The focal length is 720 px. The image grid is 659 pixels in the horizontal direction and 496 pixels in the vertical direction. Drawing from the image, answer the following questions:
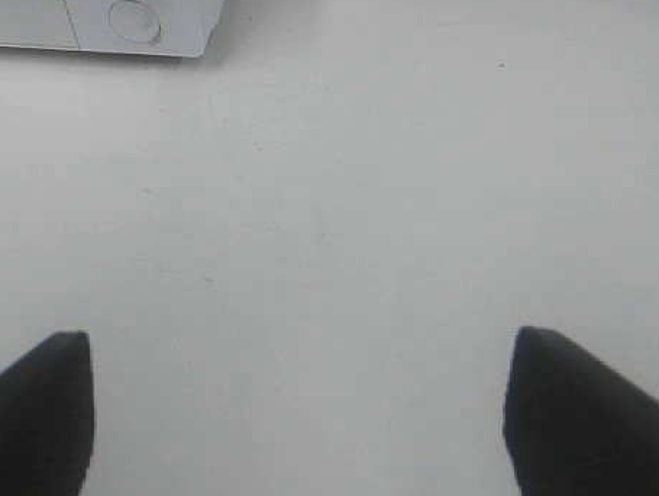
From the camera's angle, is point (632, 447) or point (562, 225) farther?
point (562, 225)

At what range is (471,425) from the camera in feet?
1.213

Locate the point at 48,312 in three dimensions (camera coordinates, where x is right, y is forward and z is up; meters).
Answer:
(-0.157, 0.404, -0.036)

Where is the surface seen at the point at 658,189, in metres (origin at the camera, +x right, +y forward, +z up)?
(0.205, 0.464, 0.037)

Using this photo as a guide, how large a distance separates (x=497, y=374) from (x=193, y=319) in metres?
0.165

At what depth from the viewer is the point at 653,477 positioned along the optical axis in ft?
0.267

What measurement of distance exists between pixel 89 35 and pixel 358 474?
351 millimetres

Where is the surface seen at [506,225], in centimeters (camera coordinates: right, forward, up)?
(10.7, 44.4, 1.4)

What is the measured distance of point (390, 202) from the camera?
0.454 meters

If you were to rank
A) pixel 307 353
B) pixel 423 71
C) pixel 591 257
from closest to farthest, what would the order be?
pixel 307 353, pixel 591 257, pixel 423 71

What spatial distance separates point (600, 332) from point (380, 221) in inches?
5.37

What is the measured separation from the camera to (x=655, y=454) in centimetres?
8.4

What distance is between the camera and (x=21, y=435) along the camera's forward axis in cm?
9.2

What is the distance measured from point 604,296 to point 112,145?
1.055 ft

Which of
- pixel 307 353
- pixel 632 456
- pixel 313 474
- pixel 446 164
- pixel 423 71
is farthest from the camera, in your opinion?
pixel 423 71

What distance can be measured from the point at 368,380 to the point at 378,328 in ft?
0.103

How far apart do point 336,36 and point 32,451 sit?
497 mm

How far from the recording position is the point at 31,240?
1.422 ft

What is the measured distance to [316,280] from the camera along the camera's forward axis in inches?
16.50

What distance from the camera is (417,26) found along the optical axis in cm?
56.1

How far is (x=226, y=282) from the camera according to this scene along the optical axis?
0.417 metres

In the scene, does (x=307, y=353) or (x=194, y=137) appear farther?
(x=194, y=137)
